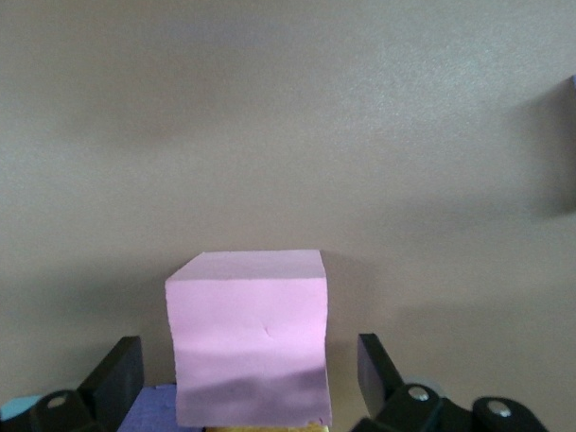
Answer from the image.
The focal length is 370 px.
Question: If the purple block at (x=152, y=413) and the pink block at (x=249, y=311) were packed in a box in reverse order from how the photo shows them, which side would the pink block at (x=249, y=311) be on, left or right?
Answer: left

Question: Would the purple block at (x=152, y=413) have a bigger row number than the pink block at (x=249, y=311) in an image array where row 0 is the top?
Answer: yes

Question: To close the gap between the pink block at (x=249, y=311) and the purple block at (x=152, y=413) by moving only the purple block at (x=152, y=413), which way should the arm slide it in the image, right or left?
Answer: right

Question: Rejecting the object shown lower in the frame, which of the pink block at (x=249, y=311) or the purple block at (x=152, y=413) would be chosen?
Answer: the pink block

